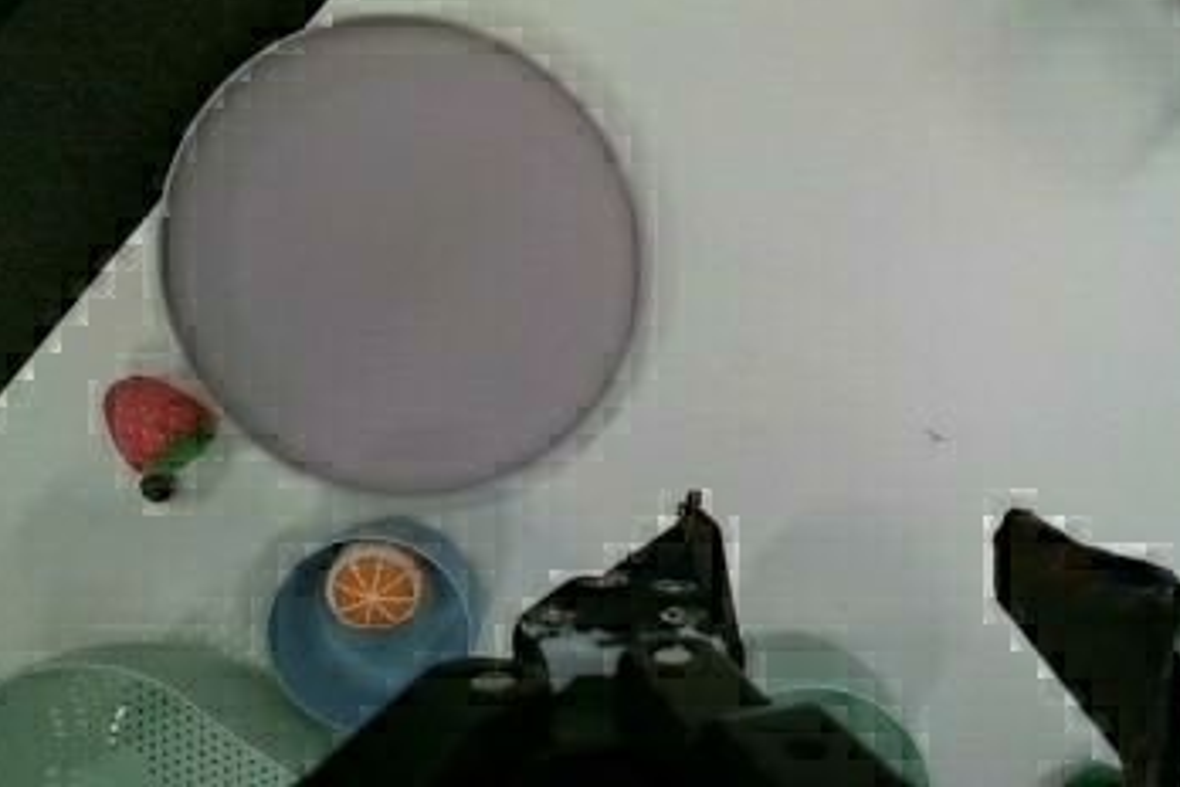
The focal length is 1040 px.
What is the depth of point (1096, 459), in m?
0.500
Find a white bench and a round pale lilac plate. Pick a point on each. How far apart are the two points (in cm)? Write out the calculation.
White bench: pixel (978, 279), depth ≈ 50.6 cm
Round pale lilac plate: pixel (401, 256), depth ≈ 49.2 cm
Gap across the image ≈ 27.5 cm
Depth gap = 50.6 - 49.2 = 1.4 cm
Total distance = √(gap across the image² + depth gap²) = √(27.5² + 1.4²) = 27.5 cm
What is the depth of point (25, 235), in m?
1.143
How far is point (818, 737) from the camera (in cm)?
8.6
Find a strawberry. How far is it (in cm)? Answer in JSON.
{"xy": [154, 422], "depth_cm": 47.7}
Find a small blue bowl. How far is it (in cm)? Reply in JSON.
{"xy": [340, 669], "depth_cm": 48.4}
